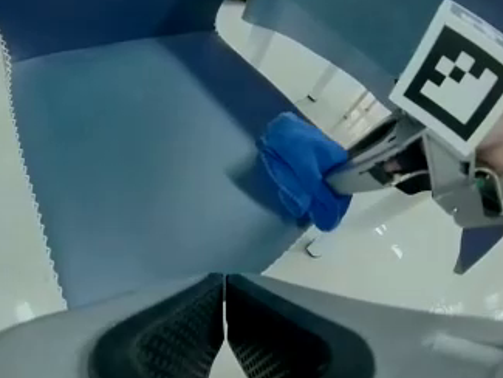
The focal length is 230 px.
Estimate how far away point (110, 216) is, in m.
0.198
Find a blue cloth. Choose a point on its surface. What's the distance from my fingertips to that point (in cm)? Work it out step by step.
Where the fingertips would meet: at (240, 267), depth ~ 11.0 cm
Blue cloth: at (301, 155), depth ~ 24.0 cm
Forward = object depth - fingertip depth = 24.0 - 11.0 = 13.0 cm
Right of the fingertips ~ 7.3 cm
Down from the fingertips ~ -5.8 cm
Straight-line distance = sqrt(forward**2 + right**2 + down**2) = sqrt(13.0**2 + 7.3**2 + (-5.8)**2) = 16.0 cm
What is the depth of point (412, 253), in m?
0.809
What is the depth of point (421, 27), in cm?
25.1
